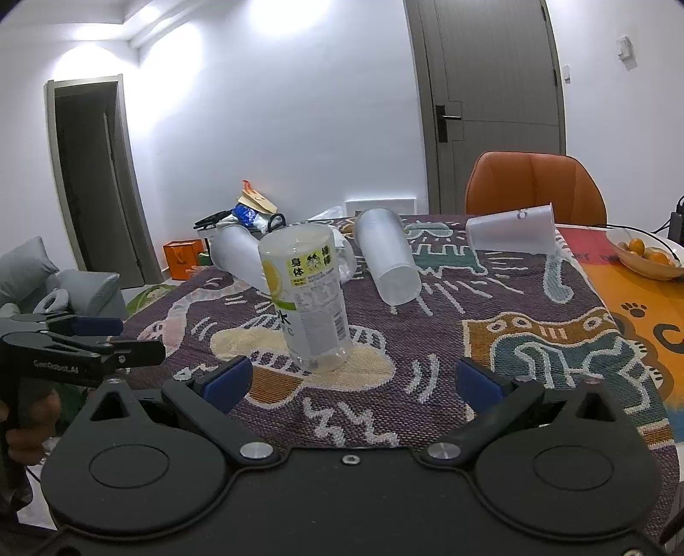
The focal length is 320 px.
- To hold on to the cup with a single half-width crop, which side should I cut away, right or left?
= left
- With the camera turning leftward, would whatever is at the centre of the current view leave the shot later or earlier than the cup?
= later
